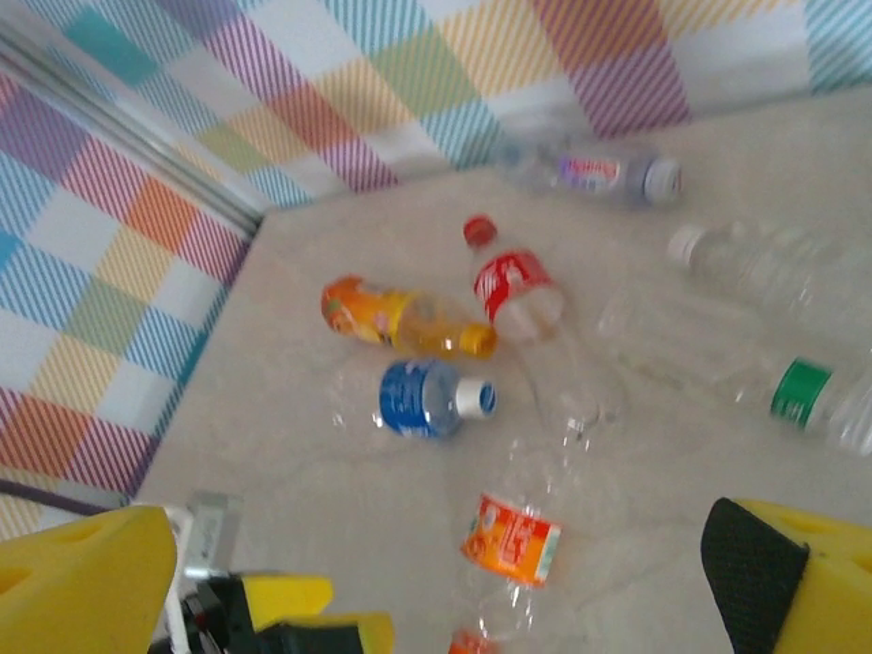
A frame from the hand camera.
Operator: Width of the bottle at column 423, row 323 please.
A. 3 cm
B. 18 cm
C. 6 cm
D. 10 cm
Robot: C
